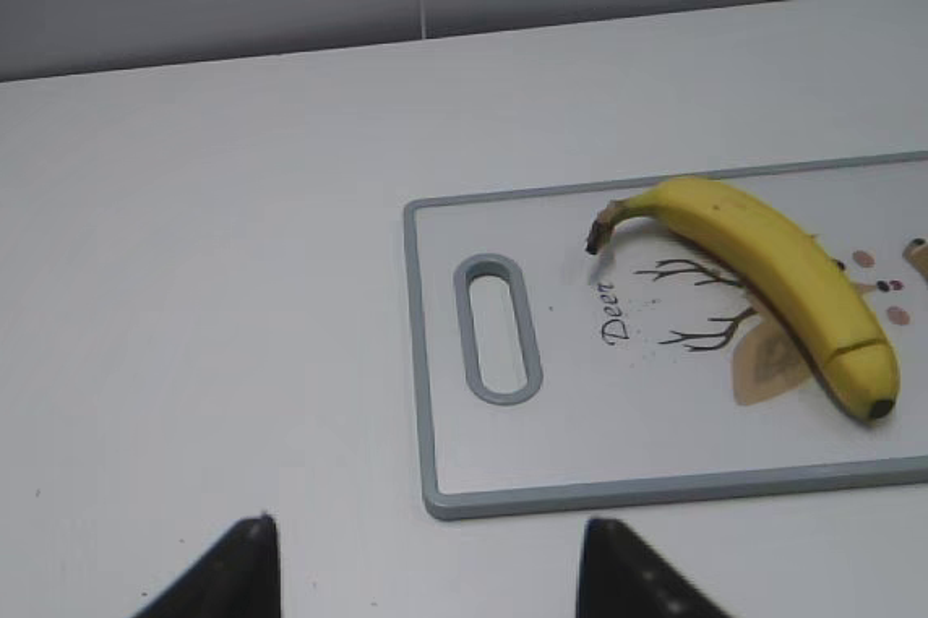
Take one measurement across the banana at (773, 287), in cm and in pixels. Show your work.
True size: about 16.8 cm
Endpoints: (630, 198), (898, 365)
Size in pixels = sqrt((898 - 630)^2 + (365 - 198)^2) = 316 px
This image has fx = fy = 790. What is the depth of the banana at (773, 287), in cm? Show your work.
Distance = focal length * true size / size in pixels = 790 * 16.8 / 316 = 42.0 cm
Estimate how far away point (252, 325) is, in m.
0.471
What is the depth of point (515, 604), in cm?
35.0
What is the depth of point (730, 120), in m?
0.557
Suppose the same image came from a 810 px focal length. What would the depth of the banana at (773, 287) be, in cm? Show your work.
Distance = focal length * true size / size in pixels = 810 * 16.8 / 316 = 43.1 cm
